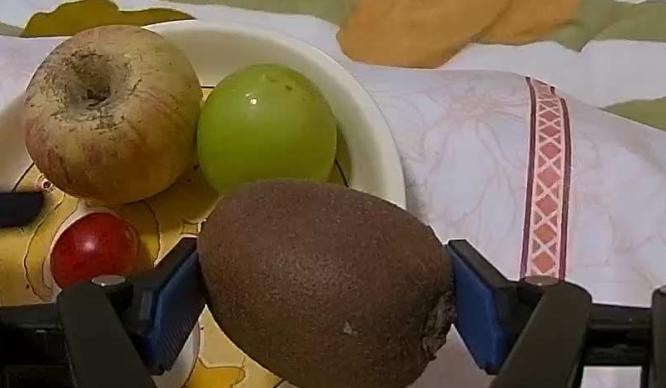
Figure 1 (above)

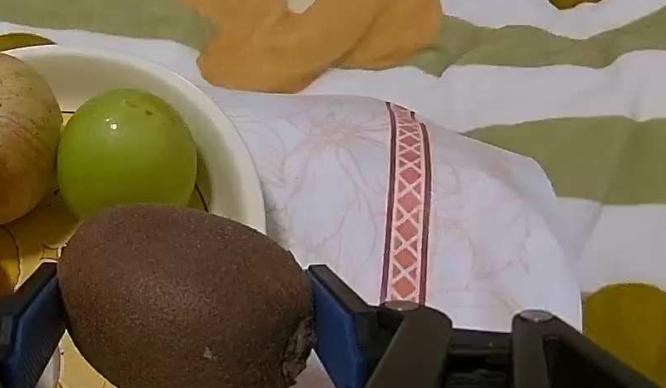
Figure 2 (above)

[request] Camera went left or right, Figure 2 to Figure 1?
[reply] left
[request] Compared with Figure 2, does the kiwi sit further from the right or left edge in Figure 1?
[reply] left
